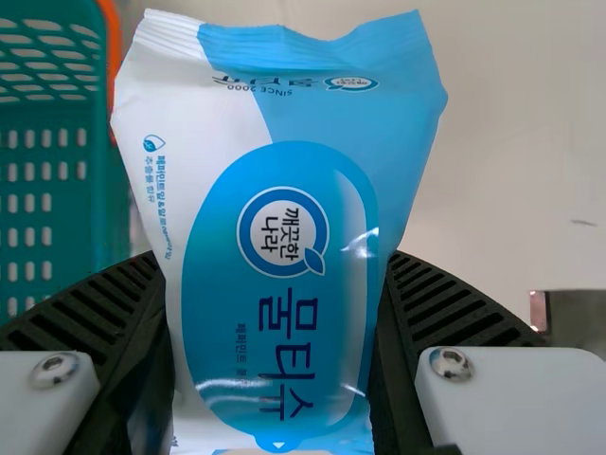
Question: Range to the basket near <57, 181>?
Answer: 16.0 inches.

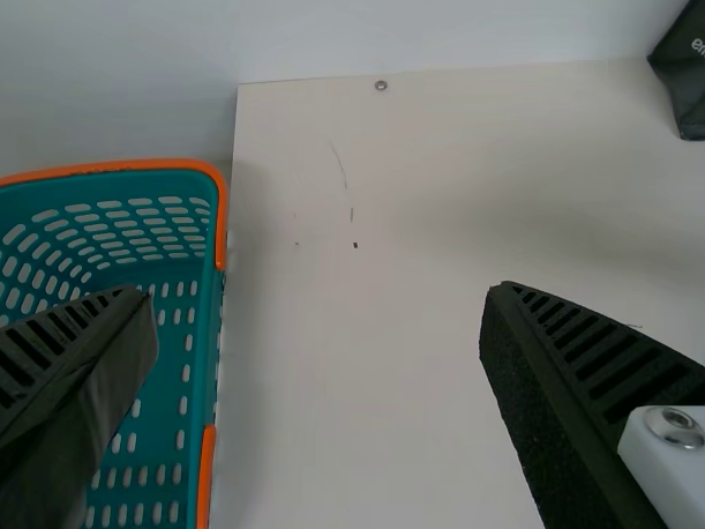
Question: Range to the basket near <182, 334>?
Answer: 22.0 inches.

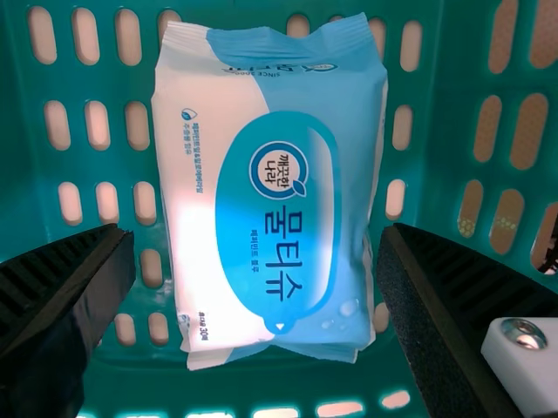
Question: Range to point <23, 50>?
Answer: 5.6 inches.

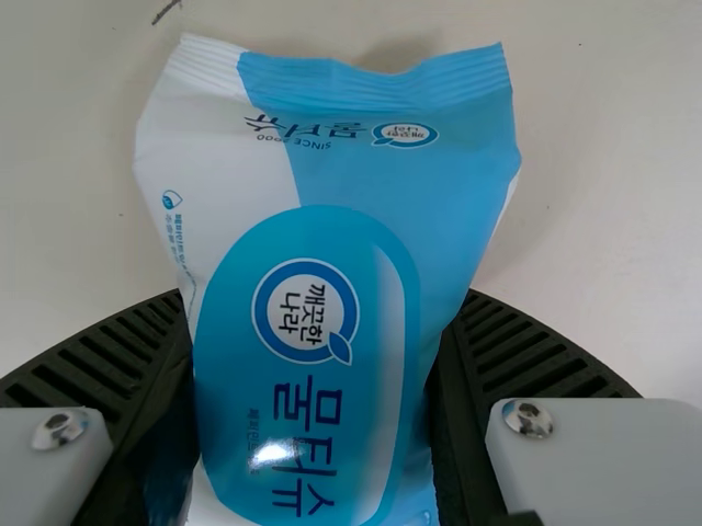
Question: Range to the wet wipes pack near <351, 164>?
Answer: 3.4 inches.

